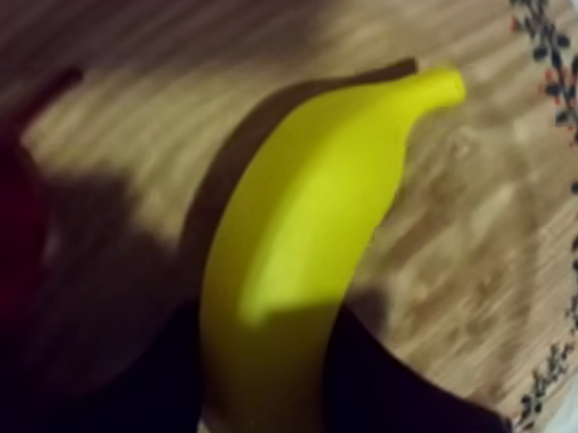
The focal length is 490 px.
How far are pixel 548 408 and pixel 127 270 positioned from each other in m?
0.202

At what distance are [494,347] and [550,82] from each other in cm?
10.4

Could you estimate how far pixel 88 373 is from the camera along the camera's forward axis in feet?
0.417

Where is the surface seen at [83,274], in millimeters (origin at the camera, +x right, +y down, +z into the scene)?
(-54, 15, 120)

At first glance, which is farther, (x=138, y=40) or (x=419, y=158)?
(x=419, y=158)

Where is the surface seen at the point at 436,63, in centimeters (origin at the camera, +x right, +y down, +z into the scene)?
(4.5, -4.6, 13.6)

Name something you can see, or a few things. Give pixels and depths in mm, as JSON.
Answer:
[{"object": "banana", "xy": [316, 250], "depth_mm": 103}]

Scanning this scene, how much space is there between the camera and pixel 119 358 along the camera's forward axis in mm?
129

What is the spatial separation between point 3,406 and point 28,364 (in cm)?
1.8

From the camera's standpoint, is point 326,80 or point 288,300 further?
point 326,80

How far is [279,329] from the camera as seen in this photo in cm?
10.2

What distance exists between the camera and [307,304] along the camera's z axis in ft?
0.341

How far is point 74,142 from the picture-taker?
0.111 metres

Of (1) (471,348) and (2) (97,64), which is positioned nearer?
(2) (97,64)

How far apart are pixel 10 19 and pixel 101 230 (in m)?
0.060

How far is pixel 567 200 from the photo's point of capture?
166 millimetres

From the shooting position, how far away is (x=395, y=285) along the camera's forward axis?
0.155 m

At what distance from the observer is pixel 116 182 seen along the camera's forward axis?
0.385 ft
